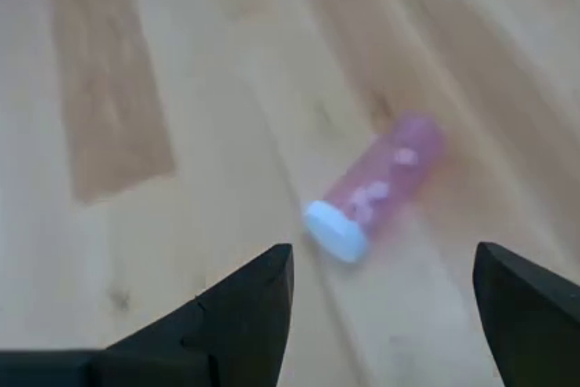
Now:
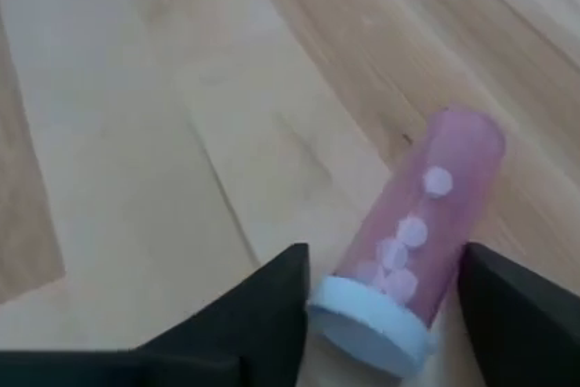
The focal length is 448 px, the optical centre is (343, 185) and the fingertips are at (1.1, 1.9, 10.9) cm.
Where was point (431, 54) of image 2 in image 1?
[414, 52]
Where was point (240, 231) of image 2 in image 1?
[277, 156]
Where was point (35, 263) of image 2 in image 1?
[159, 162]
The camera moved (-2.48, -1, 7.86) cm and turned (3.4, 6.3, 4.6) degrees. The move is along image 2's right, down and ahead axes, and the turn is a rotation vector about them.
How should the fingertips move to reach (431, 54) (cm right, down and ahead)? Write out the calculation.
In image 1: (414, 52)
Lens distortion: small
With the camera's turn undone = (414, 52) rotated by (-3.4, -6.3, -4.6) degrees = (354, 78)
Shift in x = 354 − 431 = -77 px
Pixels from centre = 354 − 343 = 11 px
Depth = (focal length × move right − pixels from centre × move ahead) ÷ shift = (448 × (-2.48) − 11 × 7.86) ÷ (-77) = (-1111.04 − 86.46) ÷ (-77) = -1197.5 ÷ (-77) = 15.6 cm
Right of the camera = (x − centre x) × depth ÷ focal length = (431 − 343) × 15.6 ÷ 448 = 3.1 cm
Down from the camera = (y − centre y) × depth ÷ focal length = (54 − 185) × 15.6 ÷ 448 = -4.6 cm
From the fingertips = (right, down, depth) − fingertips = (3.1, -4.6, 15.6) − (1.1, 1.9, 10.9) = (2.0, -6.5, 4.7) cm
If I closed now, would that point be between the fingertips? no
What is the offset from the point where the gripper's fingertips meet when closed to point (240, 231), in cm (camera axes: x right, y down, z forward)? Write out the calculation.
In image 1: (277, 156)
Lens distortion: small
With the camera's turn undone = (277, 156) rotated by (-3.4, -6.3, -4.6) degrees = (225, 190)
Shift in y = 190 − 231 = -41 px
Pixels from centre = 190 − 185 = 5 px
Depth = (focal length × move down − pixels from centre × move ahead) ÷ shift = (448 × (-1) − 5 × 7.86) ÷ (-41) = (-448 − 39.3) ÷ (-41) = -487.3 ÷ (-41) = 11.9 cm
Right of the camera = (x − centre x) × depth ÷ focal length = (240 − 343) × 11.9 ÷ 448 = -2.7 cm
Down from the camera = (y − centre y) × depth ÷ focal length = (231 − 185) × 11.9 ÷ 448 = 1.2 cm
From the fingertips = (right, down, depth) − fingertips = (-2.7, 1.2, 11.9) − (1.1, 1.9, 10.9) = (-3.8, -0.7, 1.0) cm
If I closed now, would that point be between the fingertips? maybe
